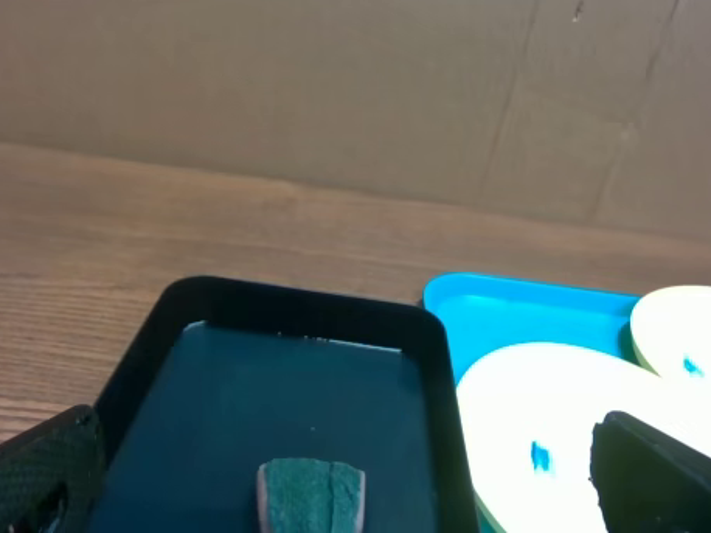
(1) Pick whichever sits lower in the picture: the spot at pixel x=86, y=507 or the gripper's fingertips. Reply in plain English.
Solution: The spot at pixel x=86, y=507 is lower in the picture.
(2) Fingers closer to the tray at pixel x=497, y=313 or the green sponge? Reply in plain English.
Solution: Go with the green sponge.
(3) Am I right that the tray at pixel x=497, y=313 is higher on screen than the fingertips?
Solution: Yes.
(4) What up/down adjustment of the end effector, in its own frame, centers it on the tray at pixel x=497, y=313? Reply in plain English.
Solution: Go 16.2 cm down.
